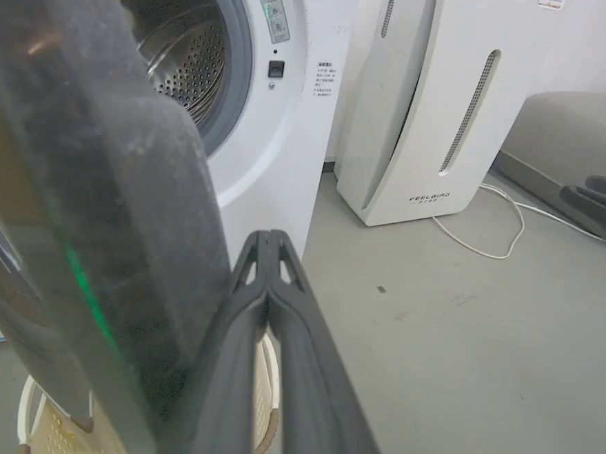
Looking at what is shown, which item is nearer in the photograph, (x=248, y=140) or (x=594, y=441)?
(x=248, y=140)

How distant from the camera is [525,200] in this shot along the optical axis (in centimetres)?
130.3

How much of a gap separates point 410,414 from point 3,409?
686 mm

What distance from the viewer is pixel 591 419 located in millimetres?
658

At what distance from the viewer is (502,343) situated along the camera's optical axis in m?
0.772

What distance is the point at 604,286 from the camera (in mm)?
980

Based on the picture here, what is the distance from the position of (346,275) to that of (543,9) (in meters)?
0.727

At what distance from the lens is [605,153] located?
1.105 meters

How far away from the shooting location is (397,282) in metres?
0.876

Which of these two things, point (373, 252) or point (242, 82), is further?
point (373, 252)

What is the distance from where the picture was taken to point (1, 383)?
523mm

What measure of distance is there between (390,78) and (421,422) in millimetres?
734

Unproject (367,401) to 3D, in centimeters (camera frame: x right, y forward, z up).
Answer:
(11.4, 61.8, -31.4)

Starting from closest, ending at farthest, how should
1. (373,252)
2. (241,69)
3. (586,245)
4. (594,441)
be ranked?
(241,69) < (594,441) < (373,252) < (586,245)

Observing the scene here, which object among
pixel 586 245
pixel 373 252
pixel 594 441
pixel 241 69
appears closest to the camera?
pixel 241 69

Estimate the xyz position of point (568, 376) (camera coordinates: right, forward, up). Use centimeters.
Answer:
(55.2, 72.9, -31.2)

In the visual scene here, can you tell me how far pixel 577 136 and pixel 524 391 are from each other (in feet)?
3.056

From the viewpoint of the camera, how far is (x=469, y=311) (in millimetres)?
835

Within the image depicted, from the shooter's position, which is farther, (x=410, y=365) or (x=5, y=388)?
(x=410, y=365)

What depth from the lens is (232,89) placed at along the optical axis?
46.1 cm

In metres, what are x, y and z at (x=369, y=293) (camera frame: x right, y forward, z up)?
(0.156, 0.834, -0.160)

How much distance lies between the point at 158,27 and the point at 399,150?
0.622 metres

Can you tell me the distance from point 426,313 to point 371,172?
1.300ft
